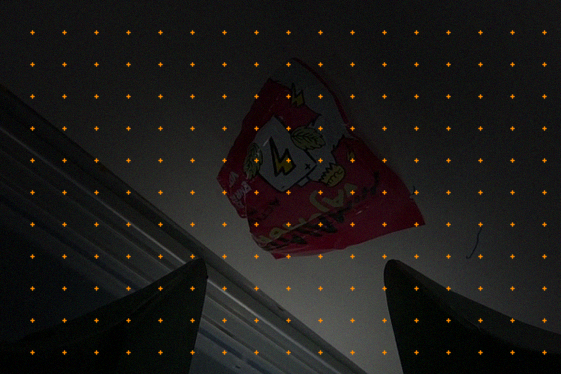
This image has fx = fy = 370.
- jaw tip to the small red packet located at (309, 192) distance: 3cm
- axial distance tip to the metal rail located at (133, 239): 6cm
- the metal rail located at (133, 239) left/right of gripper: left
